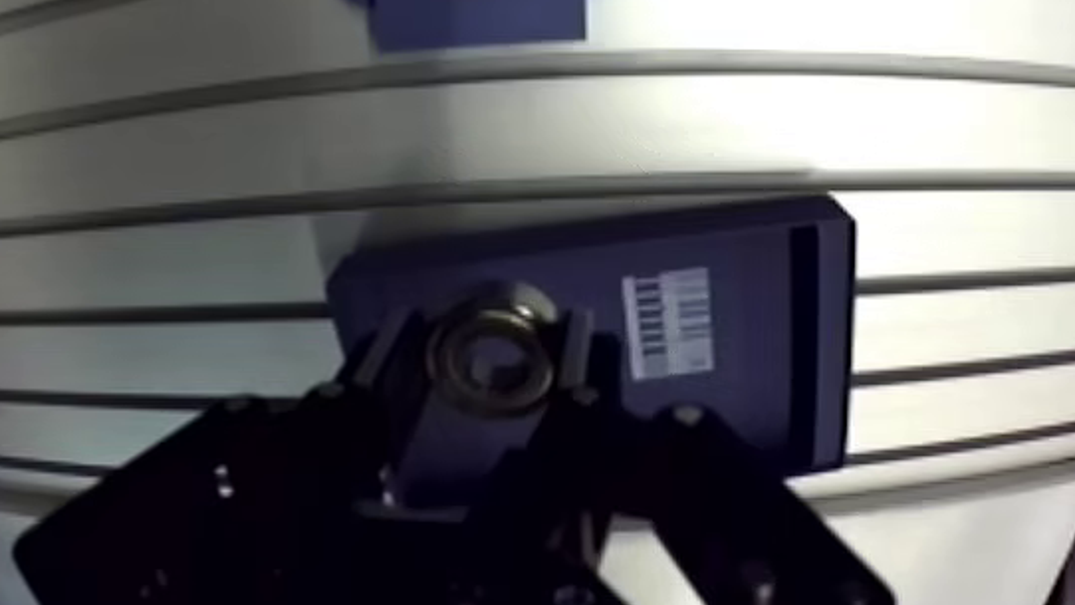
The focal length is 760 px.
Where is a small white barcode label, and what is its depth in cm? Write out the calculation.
Location: (667, 300)
Edge pixels: (628, 328), (710, 319)
Size in the image = sqrt((710 - 628)**2 + (328 - 319)**2) = 82 px
Real size ~ 3.6 cm
Depth = focal length * real size / size in the image = 760 * 3.6 / 82 = 33.4 cm
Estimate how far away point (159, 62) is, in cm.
26.7
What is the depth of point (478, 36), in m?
0.25
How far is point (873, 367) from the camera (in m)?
0.35
